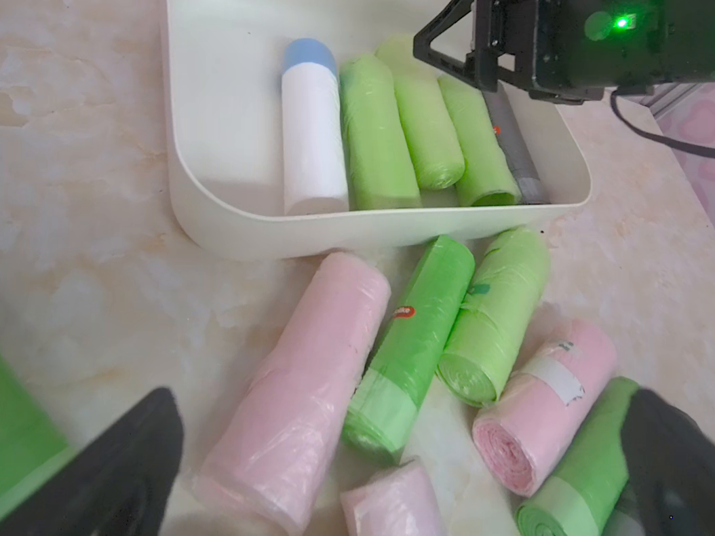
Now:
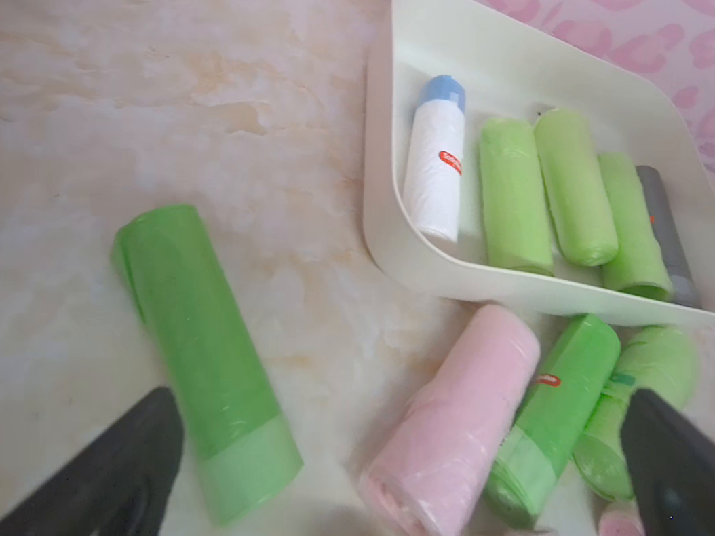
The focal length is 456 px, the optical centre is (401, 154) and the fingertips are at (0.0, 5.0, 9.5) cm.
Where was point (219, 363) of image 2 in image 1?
out of view
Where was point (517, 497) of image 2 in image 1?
[375, 440]
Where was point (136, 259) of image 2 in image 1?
out of view
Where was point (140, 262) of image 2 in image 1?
out of view
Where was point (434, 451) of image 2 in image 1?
[271, 427]
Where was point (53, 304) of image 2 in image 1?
out of view
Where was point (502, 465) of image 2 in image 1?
[356, 413]
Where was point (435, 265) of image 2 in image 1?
[258, 229]
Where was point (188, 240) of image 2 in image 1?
out of view
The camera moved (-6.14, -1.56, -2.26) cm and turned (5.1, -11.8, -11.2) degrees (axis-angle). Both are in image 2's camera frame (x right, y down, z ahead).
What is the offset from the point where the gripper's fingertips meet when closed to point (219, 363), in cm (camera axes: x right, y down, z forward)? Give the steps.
Match in image 1: out of view, so can't triangulate
Depth ≈ 22.5 cm
Right of the camera ≈ -9.0 cm
Down from the camera ≈ 9.7 cm
From the fingertips = (right, down, depth) − fingertips = (-9.0, 9.7, 22.5) − (0.0, 5.0, 9.5) = (-9.0, 4.7, 13.0) cm
Would the fingertips close on that exact spot? no
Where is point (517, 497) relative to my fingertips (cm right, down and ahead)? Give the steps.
Match in image 1: (375, 440)
Lens distortion: small
Corrected for the turn = (375, 440) rotated by (-5.1, 11.8, 11.2) degrees = (407, 497)
Shift in x = 407 − 517 = -110 px
Pixels from centre = 407 − 401 = 6 px
Depth = (focal length × move right − pixels from centre × move ahead) ÷ shift = (456 × (-6.14) − 6 × (-2.26)) ÷ (-110) = (-2799.84 − (-13.56)) ÷ (-110) = -2786.28 ÷ (-110) = 25.3 cm
Right of the camera ≈ 6.5 cm
Down from the camera ≈ 17.8 cm
From the fingertips = (right, down, depth) − fingertips = (6.5, 17.8, 25.3) − (0.0, 5.0, 9.5) = (6.5, 12.8, 15.8) cm
Would the fingertips close on that exact spot? no
